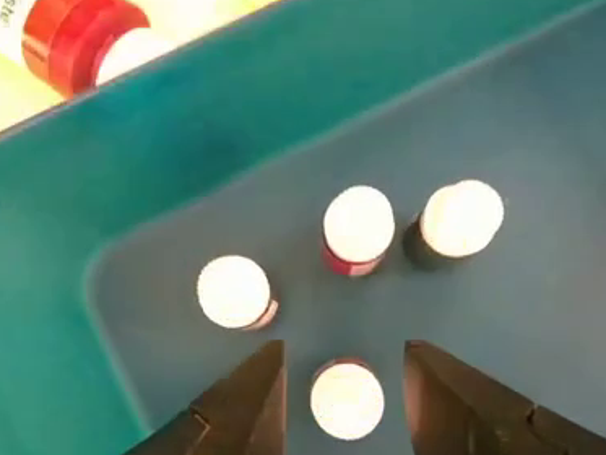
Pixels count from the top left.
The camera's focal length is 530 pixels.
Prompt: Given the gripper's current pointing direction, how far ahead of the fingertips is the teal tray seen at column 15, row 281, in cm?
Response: 2.9 cm

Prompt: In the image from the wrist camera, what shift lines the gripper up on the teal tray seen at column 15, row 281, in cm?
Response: left 8.4 cm, then up 0.8 cm

